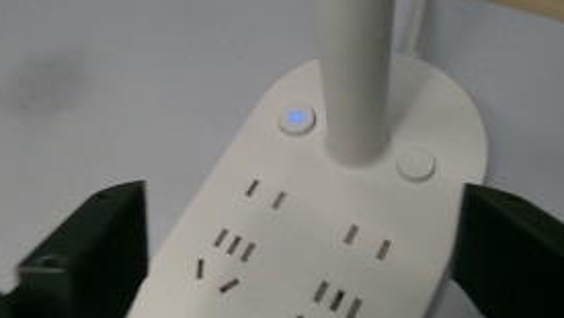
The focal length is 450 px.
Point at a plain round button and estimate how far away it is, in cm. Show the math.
Position in the image: (417, 163)
Edges: (396, 165), (435, 165)
Apparent span = 435 - 396 = 39 px
Physical span ~ 1.4 cm
Depth = focal length * physical span / apparent span = 450 * 1.4 / 39 = 16.2 cm
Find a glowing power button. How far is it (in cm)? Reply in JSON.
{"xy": [296, 120], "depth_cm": 19.1}
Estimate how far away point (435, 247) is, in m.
0.158
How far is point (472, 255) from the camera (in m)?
0.093
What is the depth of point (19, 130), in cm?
26.9
